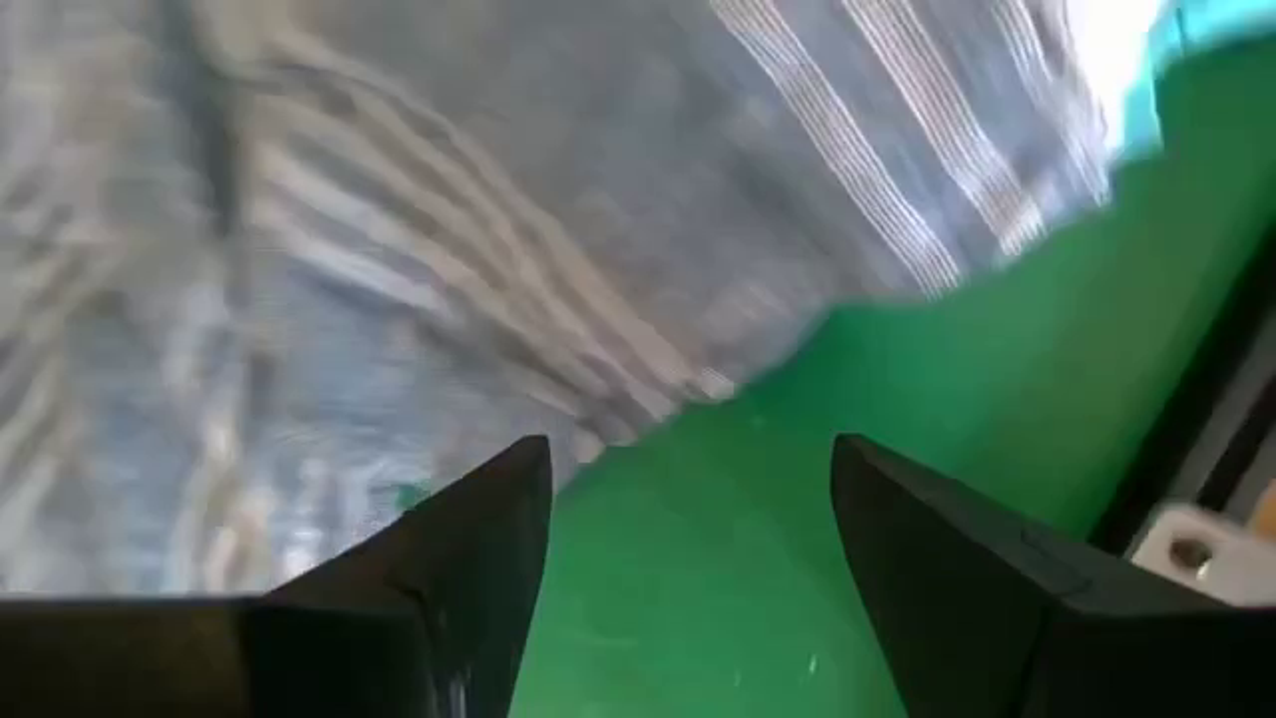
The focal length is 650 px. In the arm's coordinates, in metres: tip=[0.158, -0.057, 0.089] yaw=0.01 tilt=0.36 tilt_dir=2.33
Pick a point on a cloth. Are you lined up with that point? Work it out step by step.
Cloth: at (409, 230)
Spot straight below the gripper: (750, 392)
Offset right in the image ≈ -0.111 m
Offset up in the image ≈ 0.051 m
Image right, in the arm's axes = (cos(yaw), sin(yaw)) = (cos(0.01), sin(0.01)) = (1.000, 0.010)
Image up, in the arm's axes = (-sin(yaw), cos(yaw)) = (-0.010, 1.000)
Move = offset right * image right + offset up * image up = -0.111 * (1.000, 0.010) + 0.051 * (-0.010, 1.000) = (-0.112, 0.050) m
New position = tip + move = (0.158, -0.057) + (-0.112, 0.050) = (0.046, -0.007) m
Length of the move = sqrt((-0.112)^2 + 0.050^2) = 0.123 m
Lined up (within 0.02 m)? 0.123 >= 0.02, so no
